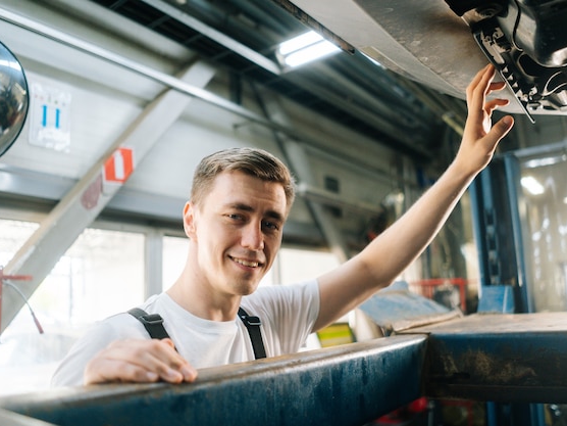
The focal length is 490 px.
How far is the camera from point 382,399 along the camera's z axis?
105 centimetres

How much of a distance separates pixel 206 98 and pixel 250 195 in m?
2.83

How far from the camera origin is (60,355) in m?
2.99

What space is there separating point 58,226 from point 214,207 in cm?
205

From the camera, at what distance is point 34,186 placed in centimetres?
292

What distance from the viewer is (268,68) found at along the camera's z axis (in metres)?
3.98

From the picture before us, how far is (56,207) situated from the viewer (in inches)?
118

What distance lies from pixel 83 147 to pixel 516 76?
2.85 metres

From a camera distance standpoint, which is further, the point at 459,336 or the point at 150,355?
the point at 459,336

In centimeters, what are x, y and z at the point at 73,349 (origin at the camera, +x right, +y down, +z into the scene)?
(-43, 28, 102)

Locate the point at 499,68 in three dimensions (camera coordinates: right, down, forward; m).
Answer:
(0.45, -0.30, 1.04)

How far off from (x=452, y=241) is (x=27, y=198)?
18.0 ft

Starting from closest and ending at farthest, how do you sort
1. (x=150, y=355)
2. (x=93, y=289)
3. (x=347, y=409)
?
1. (x=150, y=355)
2. (x=347, y=409)
3. (x=93, y=289)

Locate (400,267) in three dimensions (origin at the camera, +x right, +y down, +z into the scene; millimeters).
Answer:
(334, 155, 1421)

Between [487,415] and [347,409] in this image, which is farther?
[487,415]

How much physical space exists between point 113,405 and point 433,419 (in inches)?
157

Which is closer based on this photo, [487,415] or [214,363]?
[214,363]

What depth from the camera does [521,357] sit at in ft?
3.87

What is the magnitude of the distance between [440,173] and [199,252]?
660 centimetres

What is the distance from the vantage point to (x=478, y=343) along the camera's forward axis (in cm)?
123

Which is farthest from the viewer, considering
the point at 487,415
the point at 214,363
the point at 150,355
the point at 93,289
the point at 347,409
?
the point at 93,289

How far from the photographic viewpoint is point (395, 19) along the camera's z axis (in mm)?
891

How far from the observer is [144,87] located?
3.65 m
